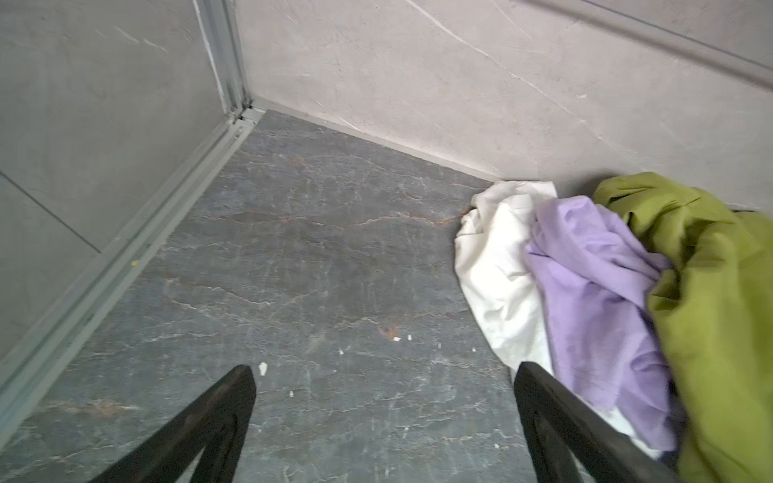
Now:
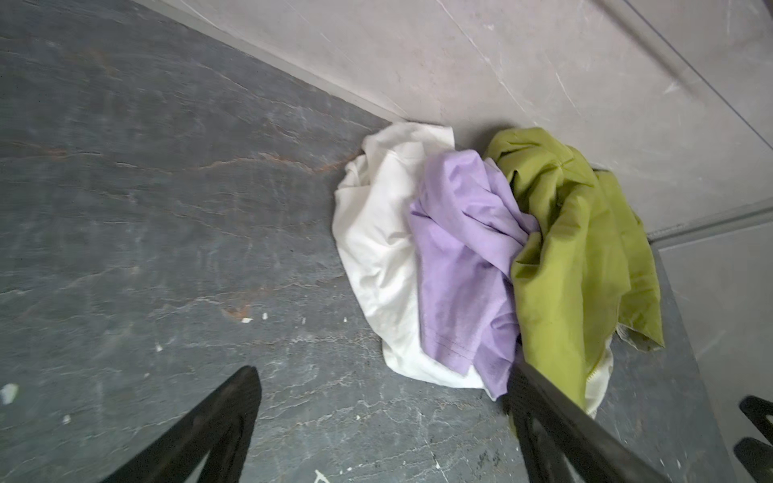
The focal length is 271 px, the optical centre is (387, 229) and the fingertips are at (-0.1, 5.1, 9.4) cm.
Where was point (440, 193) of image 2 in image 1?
[558, 232]
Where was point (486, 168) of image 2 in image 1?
[599, 210]
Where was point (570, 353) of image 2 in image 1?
[745, 399]
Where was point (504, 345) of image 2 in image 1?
[653, 391]
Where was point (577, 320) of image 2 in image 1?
[747, 363]
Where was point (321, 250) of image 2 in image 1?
[447, 287]
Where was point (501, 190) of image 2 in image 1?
[619, 230]
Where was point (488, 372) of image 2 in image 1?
[638, 418]
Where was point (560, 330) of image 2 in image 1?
[725, 369]
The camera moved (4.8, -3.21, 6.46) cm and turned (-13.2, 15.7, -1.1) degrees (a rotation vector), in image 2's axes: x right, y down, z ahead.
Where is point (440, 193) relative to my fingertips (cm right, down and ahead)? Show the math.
Same point in image 1: (558, 232)
Lens distortion: small
With the camera's turn undone = (558, 232) rotated by (13.2, -15.7, 1.1) degrees = (470, 174)
Disparity in x = 470 − 440 = 30 px
Pixels from centre = 470 − 387 = 83 px
Depth = (focal length × move right − pixels from centre × move ahead) ÷ disparity = (271 × 4.8 − 83 × 6.46) ÷ 30 = (1300.8 − 536.18) ÷ 30 = 764.62 ÷ 30 = 25.5 cm
Right of the camera ≈ 5.0 cm
Down from the camera ≈ -3.2 cm
Offset = (right, down, depth) − fingertips = (5.0, -3.2, 25.5) − (-0.1, 5.1, 9.4) = (5.1, -8.3, 16.1) cm
Is that point where the fingertips would close? no
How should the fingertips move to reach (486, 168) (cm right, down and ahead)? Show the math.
Same point in image 1: (599, 210)
Lens distortion: small
With the camera's turn undone = (599, 210) rotated by (13.2, -15.7, 1.1) degrees = (504, 156)
Disparity in x = 504 − 486 = 18 px
Pixels from centre = 504 − 387 = 117 px
Depth = (focal length × move right − pixels from centre × move ahead) ÷ disparity = (271 × 4.8 − 117 × 6.46) ÷ 18 = (1300.8 − 755.82) ÷ 18 = 544.98 ÷ 18 = 30.3 cm
Right of the camera ≈ 11.1 cm
Down from the camera ≈ -6.3 cm
Offset = (right, down, depth) − fingertips = (11.1, -6.3, 30.3) − (-0.1, 5.1, 9.4) = (11.2, -11.4, 20.9) cm
Is that point where the fingertips would close? no
